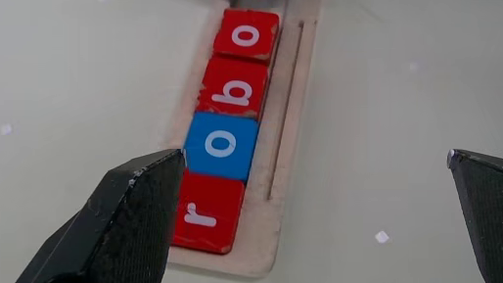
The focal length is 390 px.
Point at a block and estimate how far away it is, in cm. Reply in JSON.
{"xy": [220, 142], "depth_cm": 17.8}
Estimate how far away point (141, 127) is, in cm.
19.3
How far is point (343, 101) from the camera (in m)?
0.20
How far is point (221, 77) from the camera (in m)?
0.19
